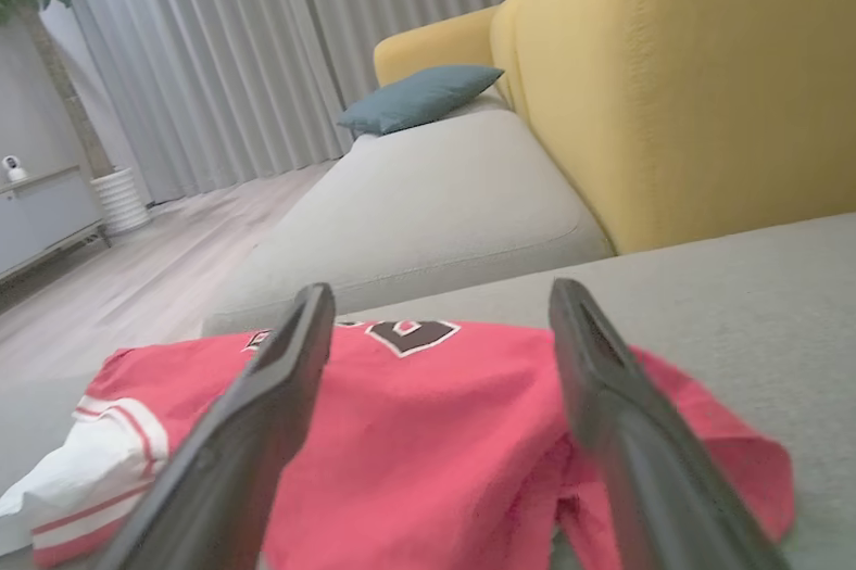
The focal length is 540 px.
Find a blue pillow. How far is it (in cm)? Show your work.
Position in the image: (416, 100)
Endpoints: (350, 128), (493, 67)
Apparent size = √((493 − 350)² + (128 − 67)²) = 155 px
Real size ≈ 52.2 cm
Depth = focal length × real size / apparent size = 540 × 52.2 / 155 = 181.9 cm
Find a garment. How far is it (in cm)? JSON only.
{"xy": [440, 471], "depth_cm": 22.3}
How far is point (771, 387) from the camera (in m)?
0.27
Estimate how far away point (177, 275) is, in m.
2.15
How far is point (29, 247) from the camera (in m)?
2.49
